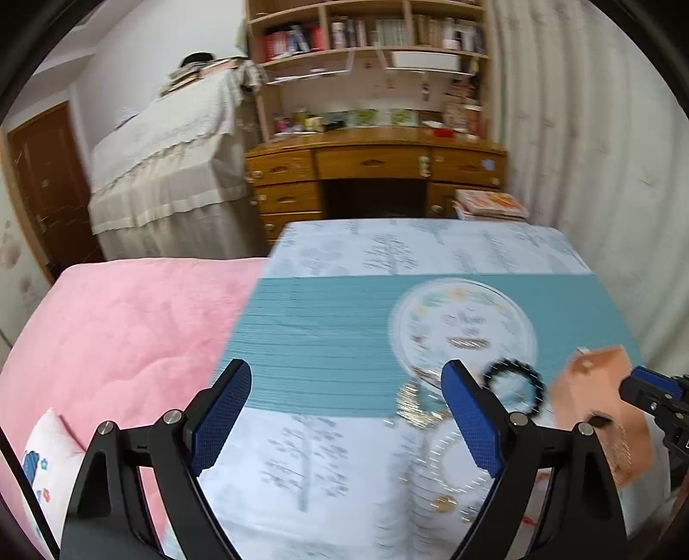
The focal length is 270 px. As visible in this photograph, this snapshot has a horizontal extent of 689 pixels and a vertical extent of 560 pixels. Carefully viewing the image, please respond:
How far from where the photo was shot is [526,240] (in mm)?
461

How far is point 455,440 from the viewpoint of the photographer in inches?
8.66

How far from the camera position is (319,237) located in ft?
1.724

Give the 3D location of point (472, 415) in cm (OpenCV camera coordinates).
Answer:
(4.6, 4.4, 7.9)

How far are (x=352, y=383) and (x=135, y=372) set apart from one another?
0.532m

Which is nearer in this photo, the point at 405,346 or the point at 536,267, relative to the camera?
the point at 405,346

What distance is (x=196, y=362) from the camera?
1.579ft

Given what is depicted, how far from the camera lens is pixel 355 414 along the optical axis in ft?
0.848

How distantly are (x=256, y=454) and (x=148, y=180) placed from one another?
62.03 inches

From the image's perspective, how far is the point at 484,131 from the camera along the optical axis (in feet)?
3.331

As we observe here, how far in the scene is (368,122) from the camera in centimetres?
134.1

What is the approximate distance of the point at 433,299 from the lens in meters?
0.369

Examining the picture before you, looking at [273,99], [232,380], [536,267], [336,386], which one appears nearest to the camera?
[232,380]

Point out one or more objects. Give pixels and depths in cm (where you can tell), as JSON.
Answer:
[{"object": "box", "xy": [594, 388]}, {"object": "black bracelet", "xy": [513, 365]}, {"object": "pink blanket", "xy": [121, 345], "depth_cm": 51.8}]

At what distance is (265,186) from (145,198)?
2.602ft

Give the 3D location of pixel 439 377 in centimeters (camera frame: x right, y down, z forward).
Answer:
(11.0, 9.7, 27.8)

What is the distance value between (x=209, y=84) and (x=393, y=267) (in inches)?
54.80

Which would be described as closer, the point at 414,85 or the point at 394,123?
the point at 414,85
